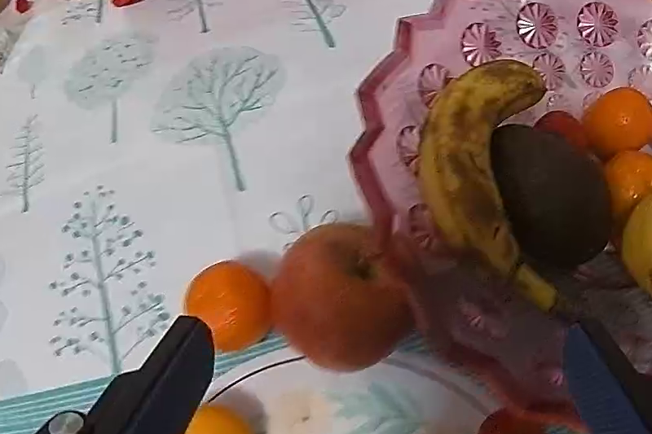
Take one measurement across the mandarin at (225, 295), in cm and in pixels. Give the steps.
Actual size ≈ 4.4 cm
Endpoints: (203, 270), (264, 339)
Size in pixels = √((264 - 203)² + (339 - 270)²) = 92 px
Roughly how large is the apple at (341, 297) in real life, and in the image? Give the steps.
Actual size ≈ 6.2 cm
Endpoints: (294, 243), (389, 352)
Size in pixels = √((389 - 294)² + (352 - 243)²) = 145 px
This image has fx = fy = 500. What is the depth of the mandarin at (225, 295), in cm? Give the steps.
Depth = focal length · actual size / size in pixels = 500 · 4.4 / 92 = 23.9 cm
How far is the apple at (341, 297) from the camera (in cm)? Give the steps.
Depth = focal length · actual size / size in pixels = 500 · 6.2 / 145 = 21.4 cm
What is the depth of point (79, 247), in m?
0.276
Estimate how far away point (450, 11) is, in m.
0.267
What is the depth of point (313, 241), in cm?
21.3
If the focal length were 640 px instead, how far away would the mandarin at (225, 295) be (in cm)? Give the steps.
Depth = focal length · actual size / size in pixels = 640 · 4.4 / 92 = 30.6 cm
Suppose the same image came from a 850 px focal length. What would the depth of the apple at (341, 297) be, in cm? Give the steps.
Depth = focal length · actual size / size in pixels = 850 · 6.2 / 145 = 36.3 cm
